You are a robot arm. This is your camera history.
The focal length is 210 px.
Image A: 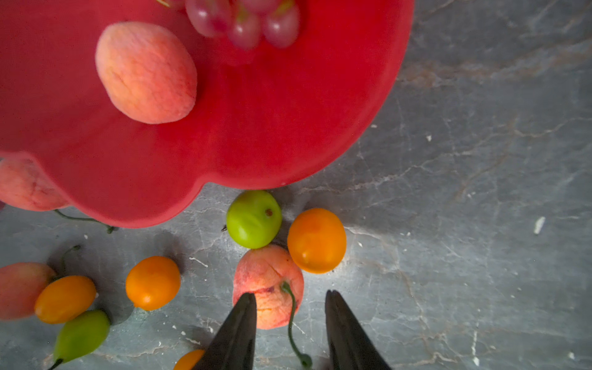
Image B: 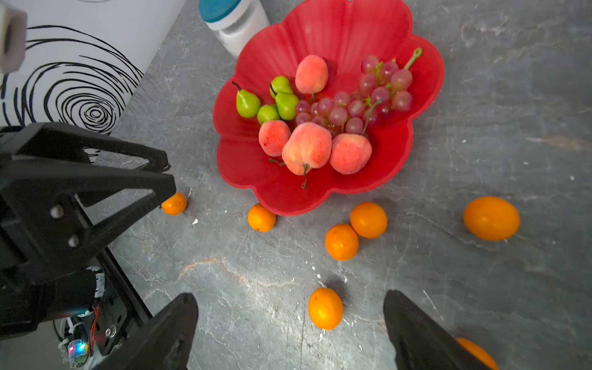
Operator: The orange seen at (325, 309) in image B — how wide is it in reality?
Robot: 3.2 cm.
